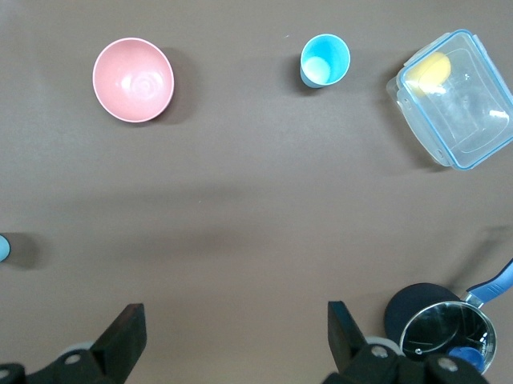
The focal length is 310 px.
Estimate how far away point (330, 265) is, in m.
0.609
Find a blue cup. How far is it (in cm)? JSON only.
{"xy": [325, 55], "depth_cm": 54.1}
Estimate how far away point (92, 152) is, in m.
0.574
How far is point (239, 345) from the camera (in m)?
0.635
